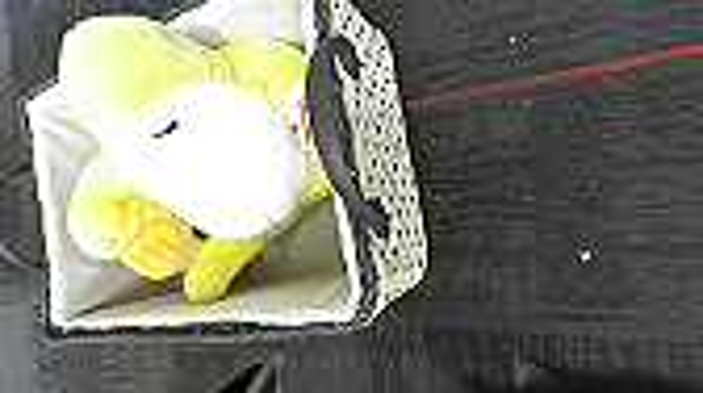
lens-to-point at (x=269, y=160) distance - 0.32 meters
the point at (x=554, y=198) depth from viewpoint - 0.35 meters
nearer to lens (the point at (x=470, y=248) / the point at (x=182, y=98)) - The point at (x=182, y=98)
the point at (x=621, y=273) distance from lens - 0.33 meters
the point at (x=479, y=294) distance to camera - 0.38 meters
